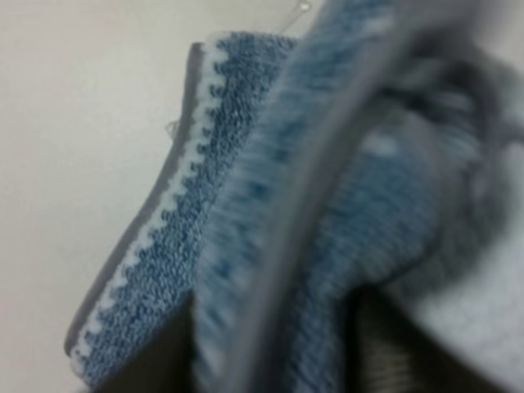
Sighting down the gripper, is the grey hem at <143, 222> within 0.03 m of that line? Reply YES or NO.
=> NO
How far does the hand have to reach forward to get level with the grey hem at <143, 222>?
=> approx. 2.7 in
